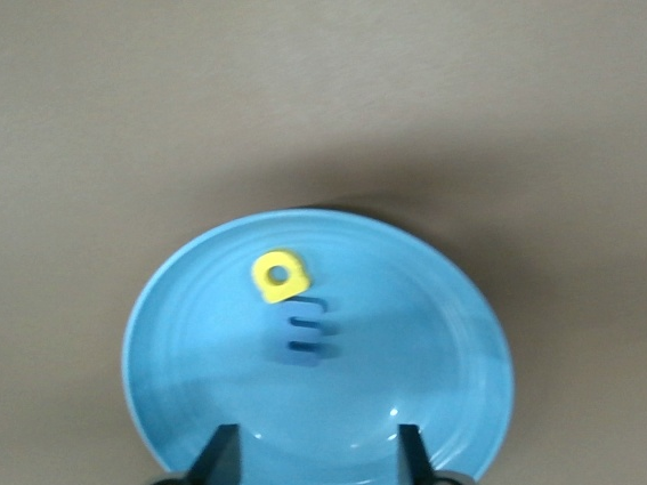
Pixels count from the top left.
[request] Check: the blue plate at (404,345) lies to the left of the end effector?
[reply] No
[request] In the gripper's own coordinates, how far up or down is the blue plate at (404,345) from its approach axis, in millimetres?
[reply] Up by 22 millimetres
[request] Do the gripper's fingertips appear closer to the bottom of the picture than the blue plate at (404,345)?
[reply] Yes
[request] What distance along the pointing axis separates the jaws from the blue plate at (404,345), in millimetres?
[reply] 68 millimetres
